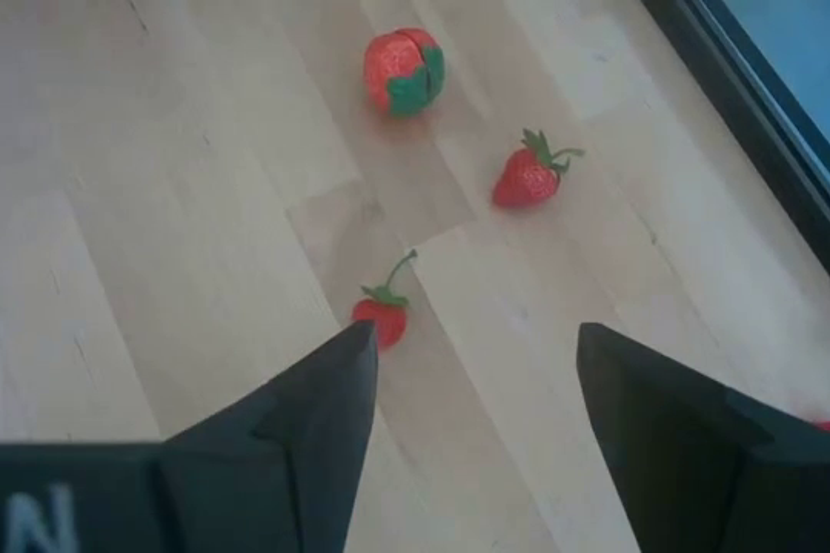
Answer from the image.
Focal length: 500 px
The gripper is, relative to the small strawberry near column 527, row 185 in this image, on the left.
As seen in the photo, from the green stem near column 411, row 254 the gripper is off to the right.
